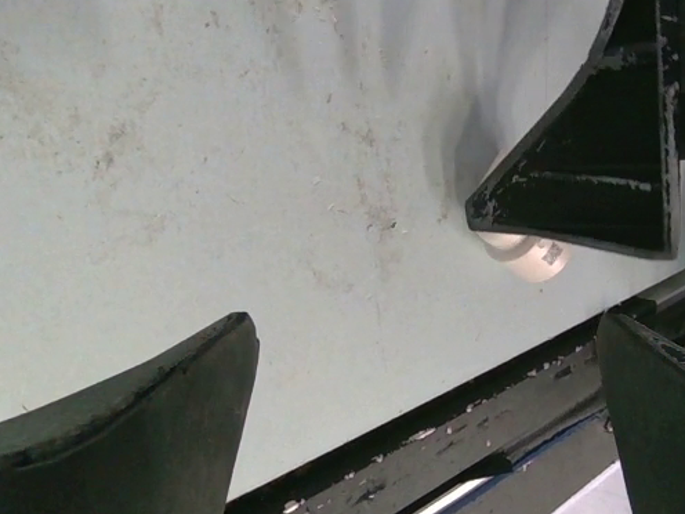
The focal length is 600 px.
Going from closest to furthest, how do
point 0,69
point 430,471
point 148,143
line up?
1. point 0,69
2. point 148,143
3. point 430,471

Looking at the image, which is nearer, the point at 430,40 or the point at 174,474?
the point at 174,474

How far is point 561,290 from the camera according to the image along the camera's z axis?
35.5 cm

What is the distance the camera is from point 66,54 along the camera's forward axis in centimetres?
19.2

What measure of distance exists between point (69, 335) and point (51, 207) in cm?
4.2

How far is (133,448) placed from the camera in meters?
0.095

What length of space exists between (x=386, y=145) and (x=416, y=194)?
2.9cm

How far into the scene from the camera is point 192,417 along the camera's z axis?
115 mm

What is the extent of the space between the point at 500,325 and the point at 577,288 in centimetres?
7.2

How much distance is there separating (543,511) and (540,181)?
28.2cm

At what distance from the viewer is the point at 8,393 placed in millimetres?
205

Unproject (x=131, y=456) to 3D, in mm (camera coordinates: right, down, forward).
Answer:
(-31, 30, 94)

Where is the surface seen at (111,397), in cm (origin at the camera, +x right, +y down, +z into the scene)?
(-3.6, 2.2, 9.9)

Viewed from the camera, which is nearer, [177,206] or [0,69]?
[0,69]

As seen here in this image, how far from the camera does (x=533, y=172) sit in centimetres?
20.3

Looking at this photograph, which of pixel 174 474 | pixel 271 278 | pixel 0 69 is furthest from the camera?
pixel 271 278

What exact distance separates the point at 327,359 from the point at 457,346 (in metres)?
0.081

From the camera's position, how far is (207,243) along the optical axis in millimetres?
228

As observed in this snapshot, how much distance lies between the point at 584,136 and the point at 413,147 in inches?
3.83

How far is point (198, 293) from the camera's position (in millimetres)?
231

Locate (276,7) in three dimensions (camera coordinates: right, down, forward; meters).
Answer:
(-0.023, -0.091, 0.222)

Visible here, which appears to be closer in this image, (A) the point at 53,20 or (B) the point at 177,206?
(A) the point at 53,20

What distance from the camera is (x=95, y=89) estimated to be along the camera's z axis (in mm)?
198
